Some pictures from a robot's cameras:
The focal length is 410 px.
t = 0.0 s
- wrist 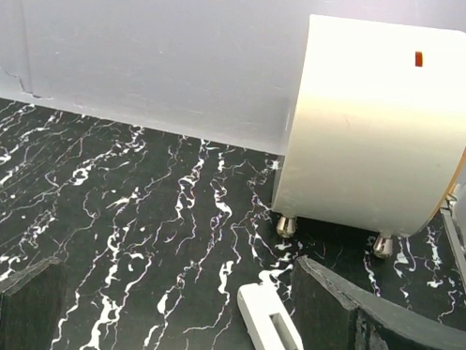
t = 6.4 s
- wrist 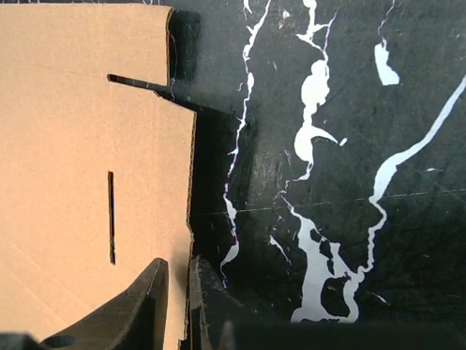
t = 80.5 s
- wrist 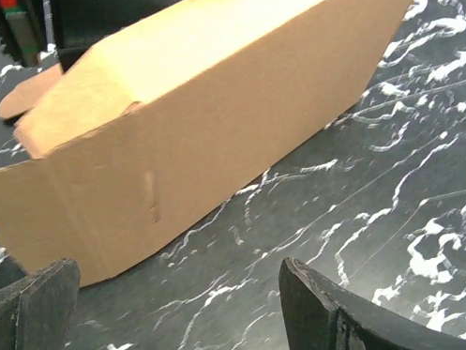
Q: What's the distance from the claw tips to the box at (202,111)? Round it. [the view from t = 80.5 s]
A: roughly 7 cm
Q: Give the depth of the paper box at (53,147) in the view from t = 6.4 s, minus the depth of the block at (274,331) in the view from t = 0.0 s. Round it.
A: -17 cm
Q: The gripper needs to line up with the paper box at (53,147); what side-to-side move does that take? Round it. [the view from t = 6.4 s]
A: left: 7 cm
